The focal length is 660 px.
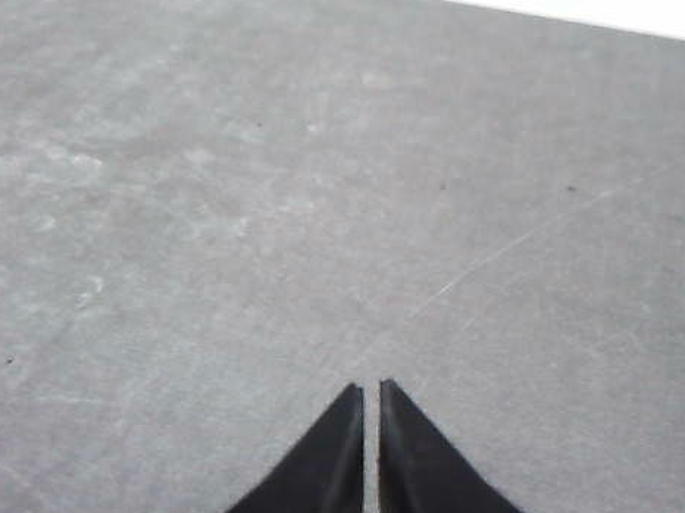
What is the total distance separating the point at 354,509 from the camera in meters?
0.102

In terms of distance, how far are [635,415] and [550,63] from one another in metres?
0.368

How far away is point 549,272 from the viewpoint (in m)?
0.384

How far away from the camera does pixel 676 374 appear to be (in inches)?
13.12

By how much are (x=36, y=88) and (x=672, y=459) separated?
48.6cm

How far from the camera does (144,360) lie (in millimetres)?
327

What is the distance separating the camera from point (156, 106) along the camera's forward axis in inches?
19.68

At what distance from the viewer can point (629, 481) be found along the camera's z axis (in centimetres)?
28.8

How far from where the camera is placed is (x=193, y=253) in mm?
383

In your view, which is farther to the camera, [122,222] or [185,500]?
[122,222]

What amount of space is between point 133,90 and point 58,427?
29.7cm

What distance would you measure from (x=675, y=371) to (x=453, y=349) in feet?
0.371

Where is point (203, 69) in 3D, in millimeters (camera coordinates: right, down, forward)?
(-113, -152, 544)

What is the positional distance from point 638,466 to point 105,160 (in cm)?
36.1

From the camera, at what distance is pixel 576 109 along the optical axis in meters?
0.525

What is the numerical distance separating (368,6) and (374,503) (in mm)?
513

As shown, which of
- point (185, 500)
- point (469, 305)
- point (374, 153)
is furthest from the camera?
point (374, 153)

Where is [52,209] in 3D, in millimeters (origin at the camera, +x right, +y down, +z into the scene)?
(-173, -28, 407)

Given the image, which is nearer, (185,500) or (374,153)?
(185,500)

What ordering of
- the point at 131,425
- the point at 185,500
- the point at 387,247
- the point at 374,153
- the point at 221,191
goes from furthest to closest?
the point at 374,153 → the point at 221,191 → the point at 387,247 → the point at 131,425 → the point at 185,500

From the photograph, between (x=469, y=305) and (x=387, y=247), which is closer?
(x=469, y=305)

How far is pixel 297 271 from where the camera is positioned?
1.236ft

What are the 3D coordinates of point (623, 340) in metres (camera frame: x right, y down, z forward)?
(0.149, 0.044, 0.348)
